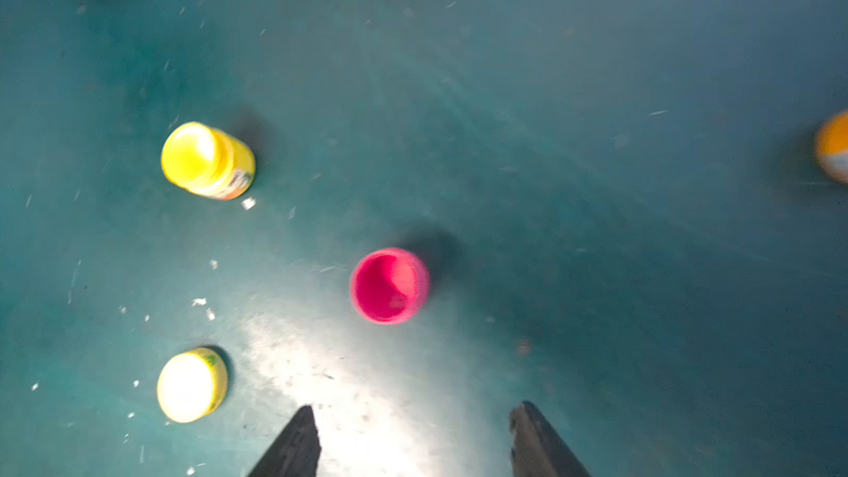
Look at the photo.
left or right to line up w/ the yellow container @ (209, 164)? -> Pretty sure it's left.
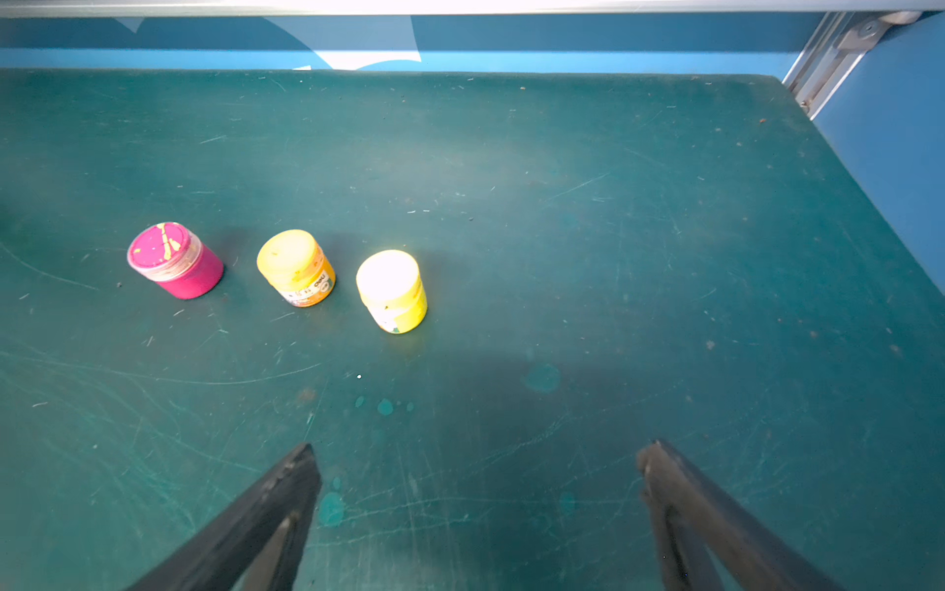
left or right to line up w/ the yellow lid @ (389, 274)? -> Pretty sure it's left.
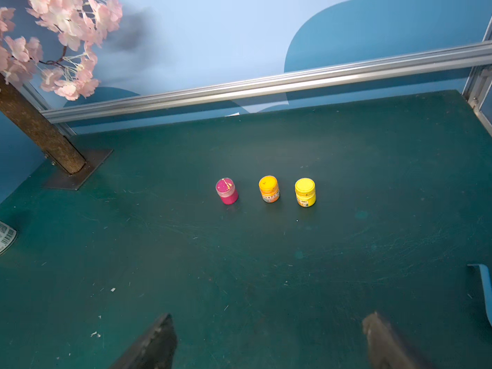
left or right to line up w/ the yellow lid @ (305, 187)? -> Pretty sure it's right.
